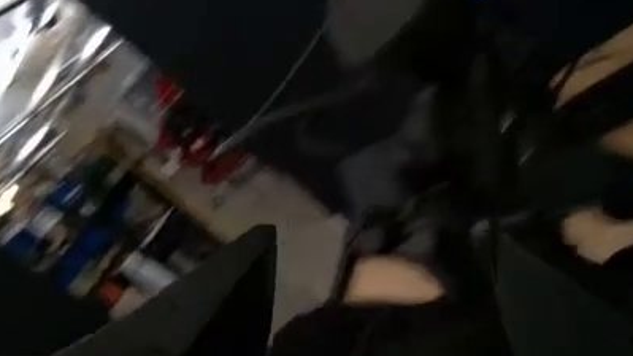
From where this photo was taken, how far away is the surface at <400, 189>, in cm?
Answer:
25.7
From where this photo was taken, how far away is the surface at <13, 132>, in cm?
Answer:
535.2
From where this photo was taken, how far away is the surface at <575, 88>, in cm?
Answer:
61.1
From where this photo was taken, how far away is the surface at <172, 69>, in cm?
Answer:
154.2
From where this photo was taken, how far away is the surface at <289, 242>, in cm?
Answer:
335.3
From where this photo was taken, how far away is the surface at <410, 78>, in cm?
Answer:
27.6
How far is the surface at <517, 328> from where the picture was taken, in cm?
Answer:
9.2
